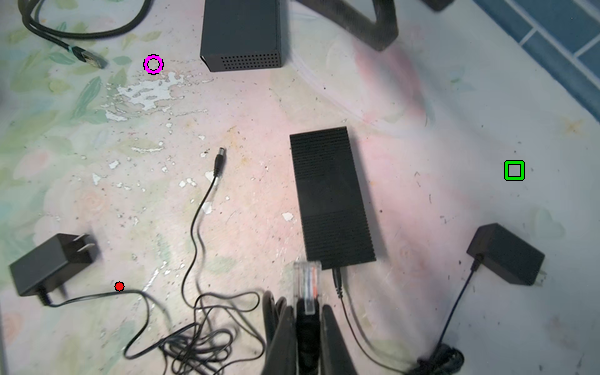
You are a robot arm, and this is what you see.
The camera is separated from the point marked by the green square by 10.0 in.
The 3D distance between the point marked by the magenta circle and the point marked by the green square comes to 19.5 in.
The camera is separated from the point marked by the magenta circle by 11.9 in.
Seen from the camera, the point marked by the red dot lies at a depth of 8.8 in.
